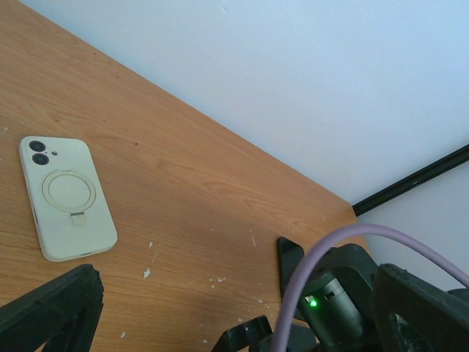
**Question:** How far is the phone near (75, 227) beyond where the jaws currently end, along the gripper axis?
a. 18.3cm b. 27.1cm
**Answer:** a

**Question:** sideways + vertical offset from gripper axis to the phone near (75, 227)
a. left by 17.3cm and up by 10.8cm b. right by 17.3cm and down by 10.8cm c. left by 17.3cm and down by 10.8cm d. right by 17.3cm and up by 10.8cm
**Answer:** c

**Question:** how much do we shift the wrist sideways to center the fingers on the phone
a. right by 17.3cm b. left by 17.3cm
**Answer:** b

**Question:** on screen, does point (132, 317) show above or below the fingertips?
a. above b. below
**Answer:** b

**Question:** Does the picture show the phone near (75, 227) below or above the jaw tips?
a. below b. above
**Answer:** b

